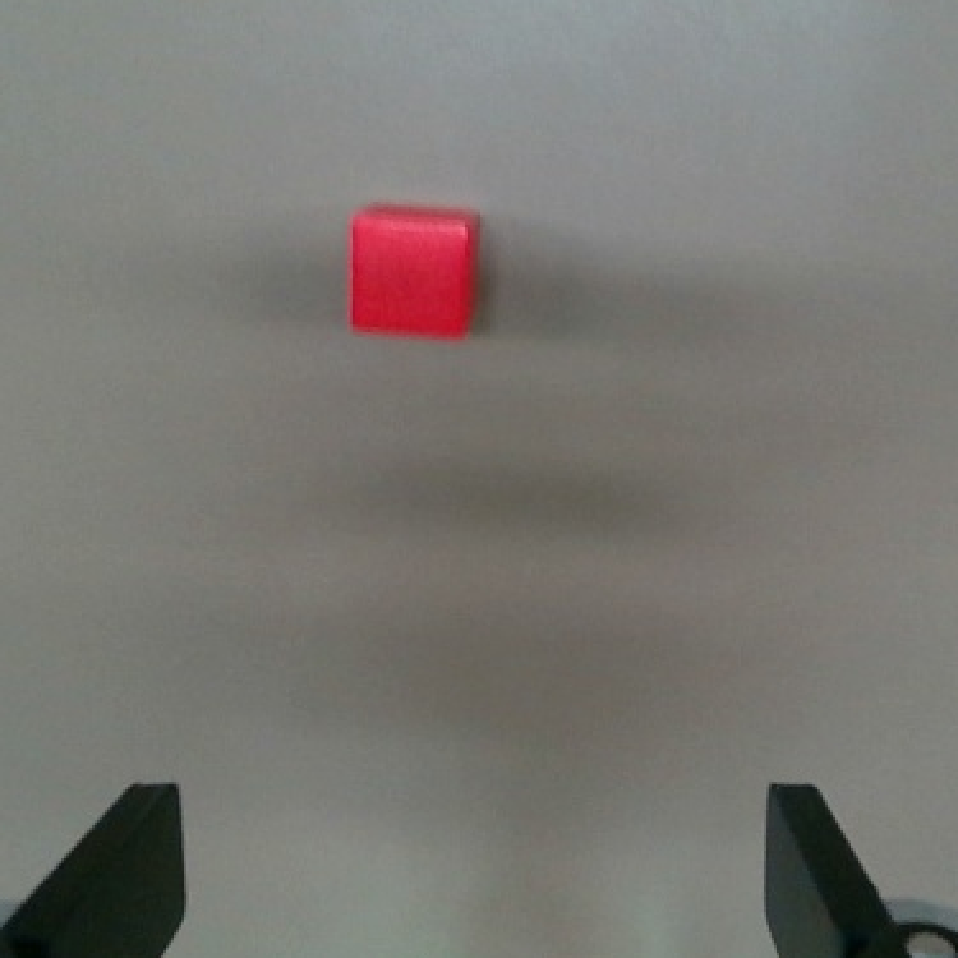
**Question:** how wide the red block at <410, 254> is?
**Answer:** ~2.0 inches

